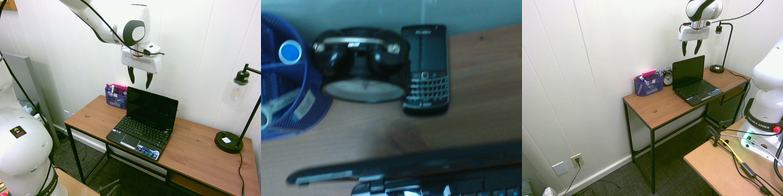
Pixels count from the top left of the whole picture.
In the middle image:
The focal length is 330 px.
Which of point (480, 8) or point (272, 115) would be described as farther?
point (480, 8)

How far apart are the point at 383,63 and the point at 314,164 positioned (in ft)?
0.57

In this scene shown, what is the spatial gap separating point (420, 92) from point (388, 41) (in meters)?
0.11

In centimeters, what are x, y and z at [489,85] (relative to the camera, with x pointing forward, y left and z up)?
(40.1, -12.1, 1.5)

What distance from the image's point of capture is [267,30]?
13.72 inches

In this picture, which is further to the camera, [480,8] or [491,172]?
[480,8]

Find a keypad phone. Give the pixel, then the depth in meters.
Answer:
[425,66], 0.396 meters

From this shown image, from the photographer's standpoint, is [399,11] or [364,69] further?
[399,11]

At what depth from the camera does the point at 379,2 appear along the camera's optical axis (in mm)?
362

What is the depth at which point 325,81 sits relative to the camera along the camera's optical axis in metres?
0.33

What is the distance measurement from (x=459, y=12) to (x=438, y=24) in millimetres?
40

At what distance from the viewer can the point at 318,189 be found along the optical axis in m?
0.40

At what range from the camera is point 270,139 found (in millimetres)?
412

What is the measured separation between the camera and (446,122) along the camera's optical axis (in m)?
0.40

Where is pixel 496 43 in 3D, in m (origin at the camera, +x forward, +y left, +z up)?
(0.407, -0.131, 0.067)

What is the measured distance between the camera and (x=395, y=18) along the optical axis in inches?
16.06

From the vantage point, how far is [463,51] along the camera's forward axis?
0.41 metres

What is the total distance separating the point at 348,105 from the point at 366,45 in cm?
13.3
